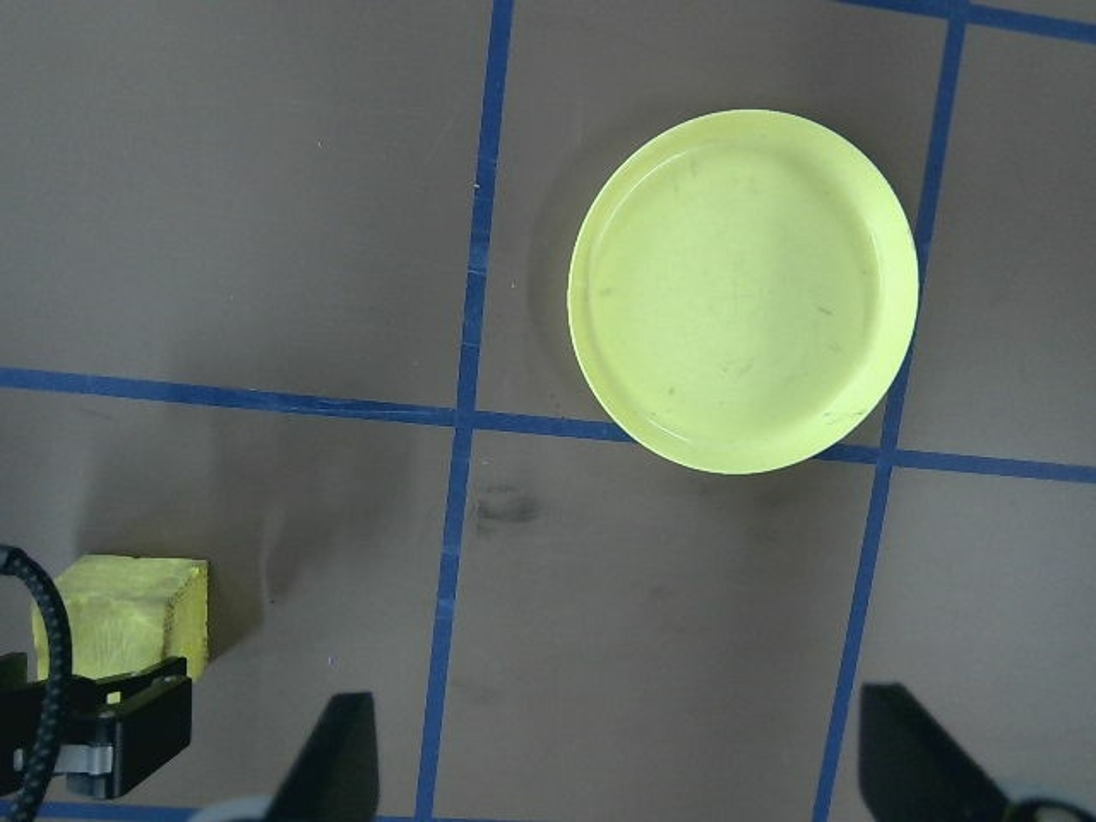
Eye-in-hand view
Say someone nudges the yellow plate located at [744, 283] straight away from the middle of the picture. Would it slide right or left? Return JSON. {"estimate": "right"}
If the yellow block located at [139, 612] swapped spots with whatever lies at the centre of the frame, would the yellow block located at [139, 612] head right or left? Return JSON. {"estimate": "right"}
